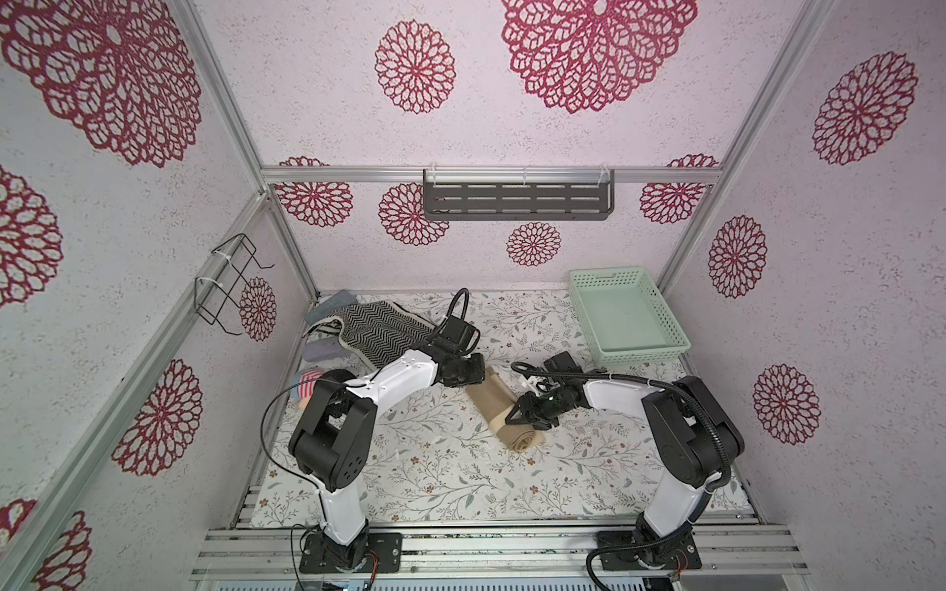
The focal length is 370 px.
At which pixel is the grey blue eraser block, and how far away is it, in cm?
(343, 299), 118.6 cm
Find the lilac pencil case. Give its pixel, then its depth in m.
(320, 349), 1.073 m
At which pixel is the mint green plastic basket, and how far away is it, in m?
(625, 317), 1.176 m
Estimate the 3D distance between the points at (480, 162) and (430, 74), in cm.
22.5
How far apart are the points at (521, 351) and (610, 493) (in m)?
0.432
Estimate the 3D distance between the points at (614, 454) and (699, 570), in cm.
26.0
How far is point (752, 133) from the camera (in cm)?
85.7
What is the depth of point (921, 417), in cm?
55.7
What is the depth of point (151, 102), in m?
0.639
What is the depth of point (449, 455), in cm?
88.9
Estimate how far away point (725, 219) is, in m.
0.975
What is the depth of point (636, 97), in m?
0.832
